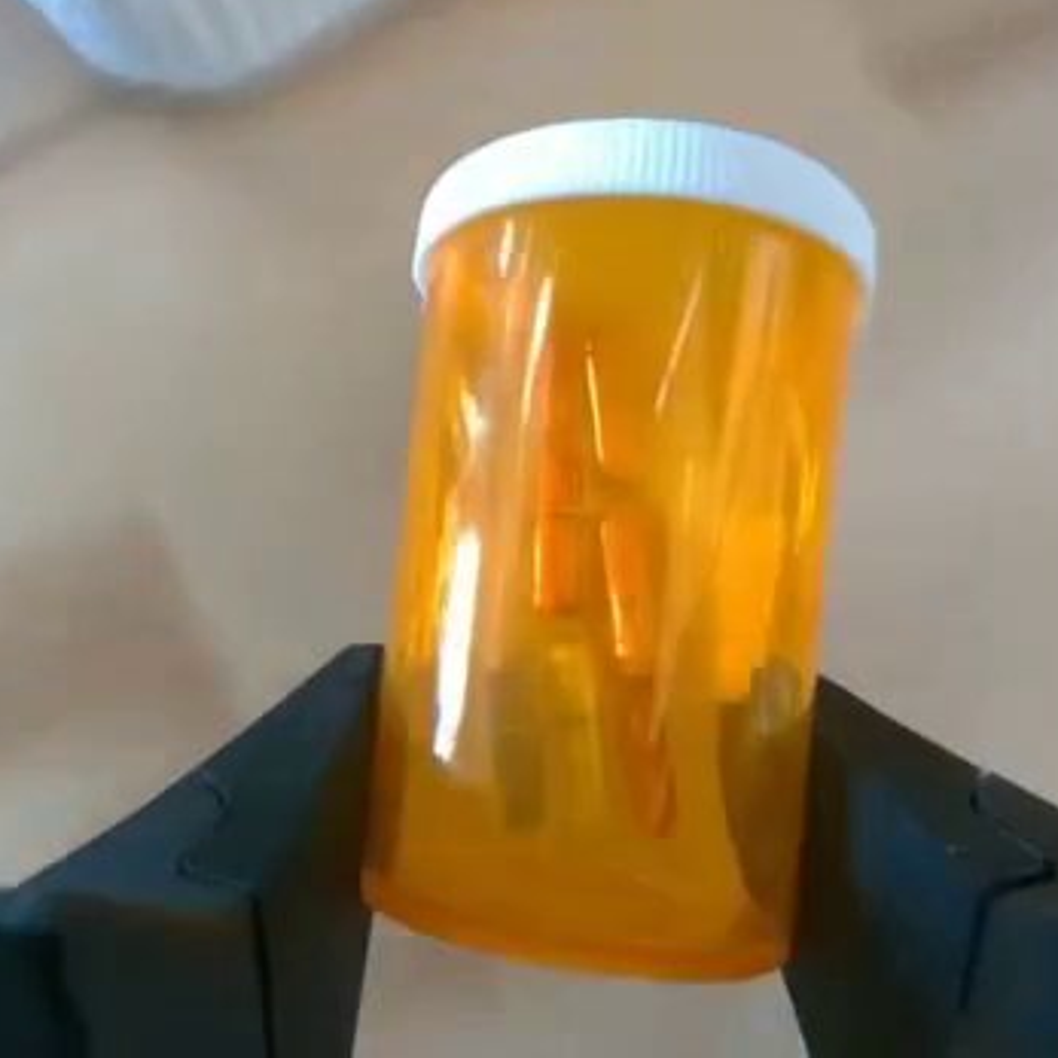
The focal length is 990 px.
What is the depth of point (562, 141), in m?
0.081
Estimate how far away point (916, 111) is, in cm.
15.3
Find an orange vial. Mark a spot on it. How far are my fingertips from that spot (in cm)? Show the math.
Where the fingertips would meet: pixel (557, 691), depth ≈ 11.0 cm
Orange vial: pixel (611, 541), depth ≈ 7.8 cm
Forward = object depth - fingertip depth = 7.8 - 11.0 = -3.2 cm
Right of the fingertips ≈ 0.1 cm
Down from the fingertips ≈ -1.7 cm
Straight-line distance = √(forward² + right² + down²) = √((-3.2)² + 0.1² + (-1.7)²) = 3.6 cm
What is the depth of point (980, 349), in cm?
15.0
